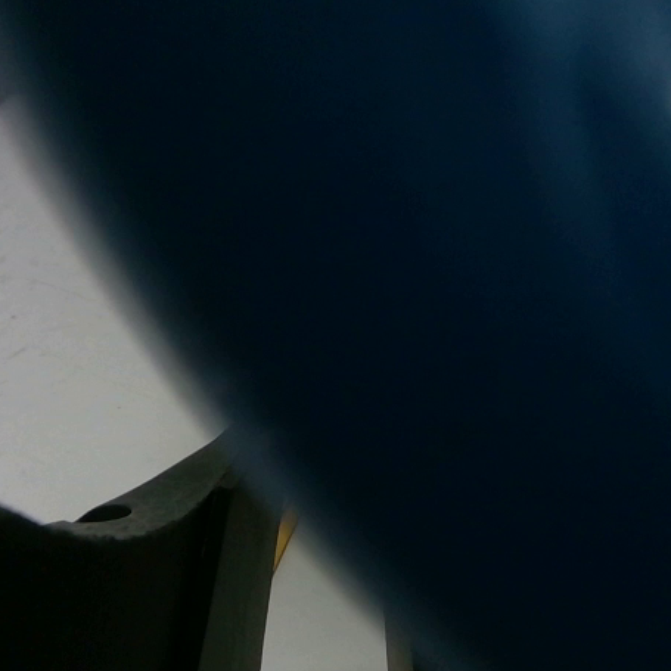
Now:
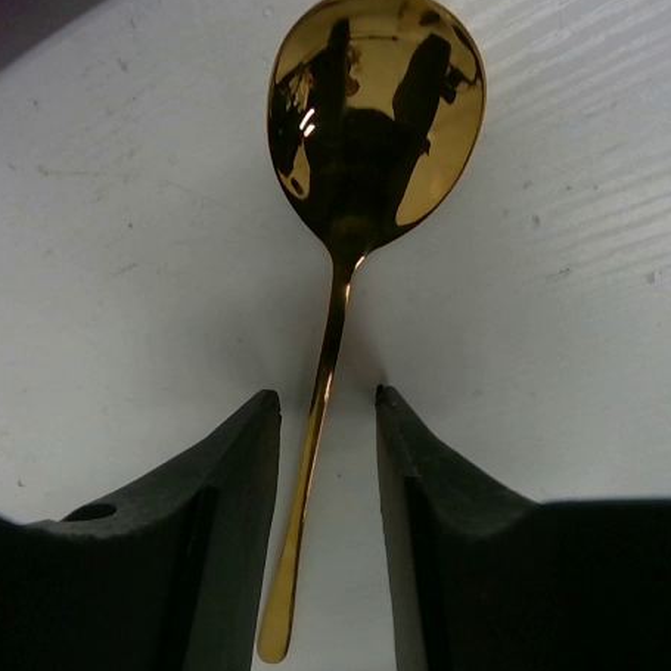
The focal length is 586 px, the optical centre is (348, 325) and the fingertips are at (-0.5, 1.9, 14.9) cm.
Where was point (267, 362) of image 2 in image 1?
[145, 421]
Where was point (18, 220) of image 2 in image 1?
out of view
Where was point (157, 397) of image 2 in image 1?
[63, 458]
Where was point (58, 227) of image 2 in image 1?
out of view
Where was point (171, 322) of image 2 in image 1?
[62, 394]
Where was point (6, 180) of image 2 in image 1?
out of view
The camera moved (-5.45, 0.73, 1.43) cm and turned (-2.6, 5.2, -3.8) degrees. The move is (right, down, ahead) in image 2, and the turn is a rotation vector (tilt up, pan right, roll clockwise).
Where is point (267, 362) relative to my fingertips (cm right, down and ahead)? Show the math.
Match in image 1: (145, 421)
Lens distortion: small
Without the rotation = (145, 421) rotated by (2.6, -5.2, 3.8) degrees = (79, 381)
Shift in x = 79 - 267 = -188 px
Pixels from centre = 79 - 348 = -269 px
Depth = (focal length × move right - pixels from centre × move ahead) / shift = (586 × (-5.45) - (-269) × 1.43) / (-188) = (-3193.7 - (-384.67)) / (-188) = -2809.03 / (-188) = 14.9 cm
Right of the camera = (x - centre x) × depth / focal length = (267 - 348) × 14.9 / 586 = -2.1 cm
Down from the camera = (y - centre y) × depth / focal length = (362 - 325) × 14.9 / 586 = 0.9 cm
Offset = (right, down, depth) - fingertips = (-2.1, 0.9, 14.9) - (-0.5, 1.9, 14.9) = (-1.6, -1.0, 0.0) cm
Would the fingertips close on that exact spot? maybe
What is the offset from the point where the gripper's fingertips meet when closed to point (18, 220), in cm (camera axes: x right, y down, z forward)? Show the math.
Match in image 1: out of view, so can't triangulate
Depth ≈ 13.6 cm
Right of the camera ≈ -7.8 cm
Down from the camera ≈ -2.5 cm
Offset = (right, down, depth) - fingertips = (-7.8, -2.5, 13.6) - (-0.5, 1.9, 14.9) = (-7.3, -4.4, -1.3) cm
Would the fingertips close on that exact spot? no
